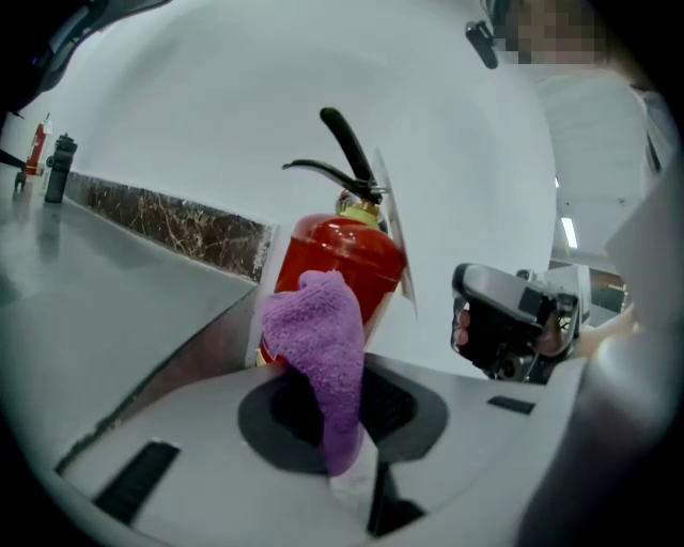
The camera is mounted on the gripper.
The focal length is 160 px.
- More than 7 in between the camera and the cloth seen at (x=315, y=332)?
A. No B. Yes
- A. No
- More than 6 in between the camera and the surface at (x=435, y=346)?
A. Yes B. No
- A. Yes
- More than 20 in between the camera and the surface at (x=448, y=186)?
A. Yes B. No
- B. No
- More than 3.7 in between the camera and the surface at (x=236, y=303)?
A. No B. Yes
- B. Yes
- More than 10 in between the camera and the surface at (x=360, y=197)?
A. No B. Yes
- A. No
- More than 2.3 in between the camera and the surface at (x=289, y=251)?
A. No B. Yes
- B. Yes
